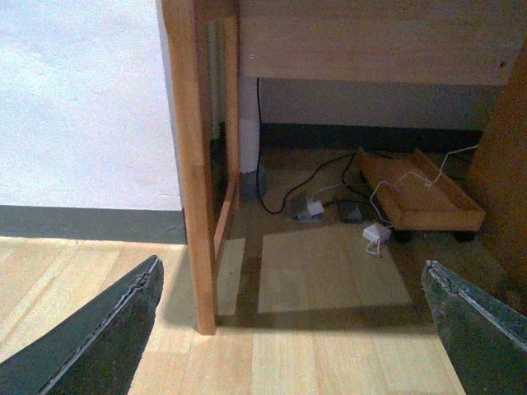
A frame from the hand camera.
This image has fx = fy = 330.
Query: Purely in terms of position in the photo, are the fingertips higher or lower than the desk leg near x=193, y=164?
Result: lower
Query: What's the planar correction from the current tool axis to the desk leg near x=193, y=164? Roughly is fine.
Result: left by 107 millimeters, down by 119 millimeters
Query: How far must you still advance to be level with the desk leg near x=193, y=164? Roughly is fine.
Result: 355 millimeters
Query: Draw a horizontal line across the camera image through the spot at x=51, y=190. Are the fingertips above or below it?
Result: below
